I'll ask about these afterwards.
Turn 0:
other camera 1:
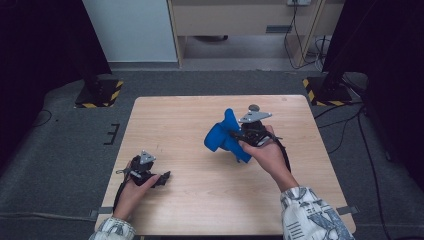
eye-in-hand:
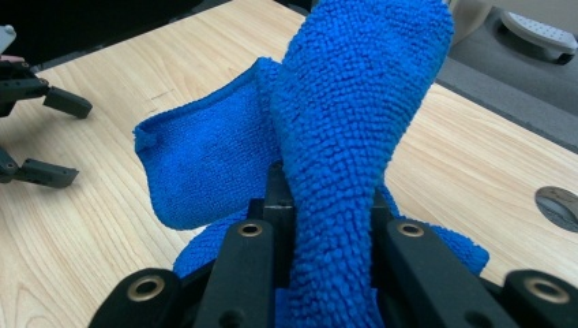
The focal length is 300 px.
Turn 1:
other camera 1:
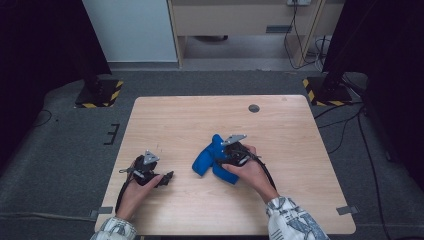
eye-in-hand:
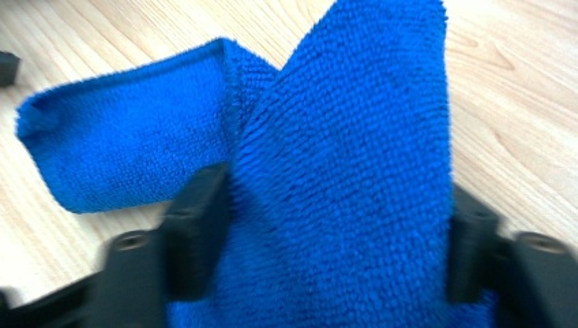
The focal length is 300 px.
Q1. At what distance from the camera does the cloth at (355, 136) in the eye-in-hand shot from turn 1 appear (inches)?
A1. 3.0

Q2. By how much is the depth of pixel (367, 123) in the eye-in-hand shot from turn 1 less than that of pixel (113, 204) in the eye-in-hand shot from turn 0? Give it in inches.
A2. 7.7

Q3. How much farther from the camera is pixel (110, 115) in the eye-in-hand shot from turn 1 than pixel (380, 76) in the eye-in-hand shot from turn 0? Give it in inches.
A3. 1.9

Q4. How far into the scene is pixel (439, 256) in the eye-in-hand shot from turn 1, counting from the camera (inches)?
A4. 2.8

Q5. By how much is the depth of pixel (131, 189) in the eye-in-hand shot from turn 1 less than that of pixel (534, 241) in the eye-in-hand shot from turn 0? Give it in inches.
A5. 5.5

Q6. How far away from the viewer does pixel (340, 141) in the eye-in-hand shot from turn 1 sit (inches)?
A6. 3.1

